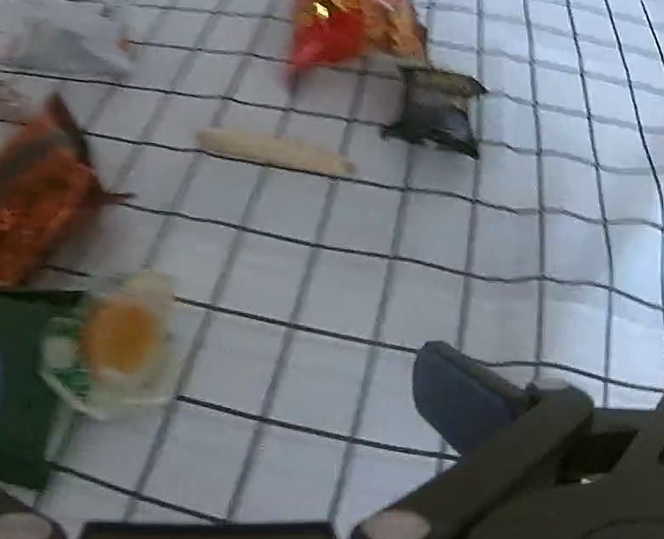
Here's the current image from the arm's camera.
For this image, is the camera closer to the spot at 308,255 or not, when compared with the spot at 567,110?
yes
Which one is closer to the lens, the spot at 164,38 or the spot at 545,207, in this image?
spot at 545,207
Depth of the spot at 181,65 from the viewer? [meters] Digits only.
0.387
